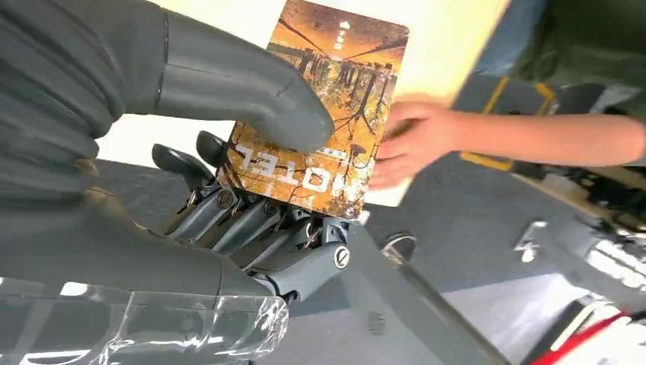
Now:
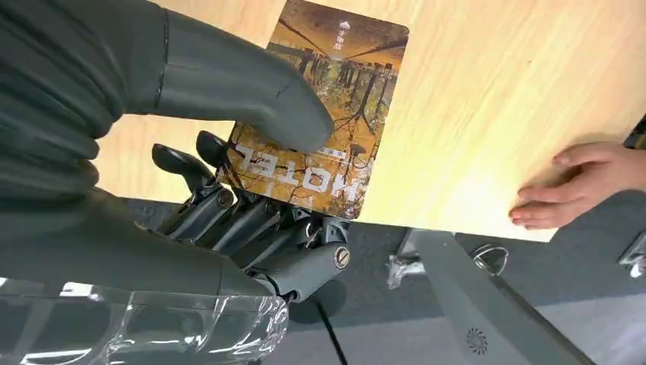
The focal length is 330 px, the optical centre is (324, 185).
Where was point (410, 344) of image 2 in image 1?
[329, 336]
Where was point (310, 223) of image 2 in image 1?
moved
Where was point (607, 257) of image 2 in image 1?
[503, 244]
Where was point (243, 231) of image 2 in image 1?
moved
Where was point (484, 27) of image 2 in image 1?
out of view
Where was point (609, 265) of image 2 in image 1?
[504, 251]
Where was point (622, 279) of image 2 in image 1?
[515, 264]
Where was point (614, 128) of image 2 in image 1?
[442, 90]
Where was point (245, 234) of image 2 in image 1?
moved
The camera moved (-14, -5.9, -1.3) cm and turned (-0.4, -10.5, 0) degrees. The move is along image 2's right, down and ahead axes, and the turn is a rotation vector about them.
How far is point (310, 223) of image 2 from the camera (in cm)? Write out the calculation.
In image 1: it moved, so can't triangulate
Depth ≈ 13.0 cm
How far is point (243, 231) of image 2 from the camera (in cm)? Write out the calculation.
In image 1: it moved, so can't triangulate
Depth ≈ 12.7 cm
